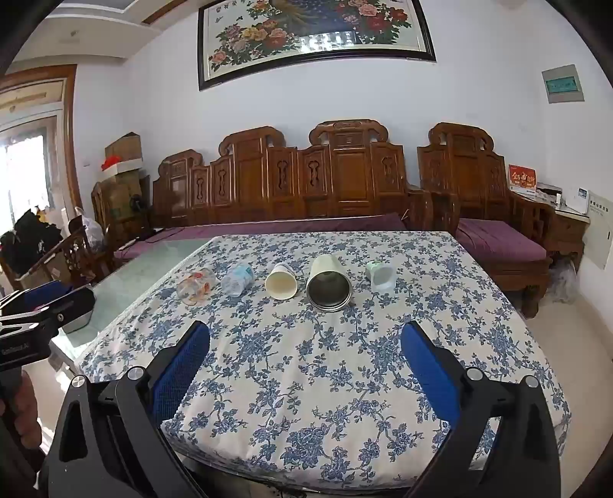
Note to self: check how much farther the point at (338, 168) is from the camera than the point at (480, 309). Report lengths in millimeters.
1057 mm
Find the depth of the point at (479, 213). Report lengths in millimeters.
1247 mm
depth of the point at (217, 239)
Report lengths in millimeters.
964 mm
Does the point at (437, 318) sit beyond the 280 mm mark from the camera?
yes
From where this photo was taken, how far away is the point at (449, 363), in millimeters?
72 mm
Report the depth value at the point at (307, 236). Report lengths in millimeters.
889 mm
What is the distance between the point at (307, 236) and the point at (449, 363), measured point to point, in millimeters?
827 mm
If I drew a straight line from the point at (480, 309) to the point at (437, 318), how long would it be, in millimeters?
115 mm
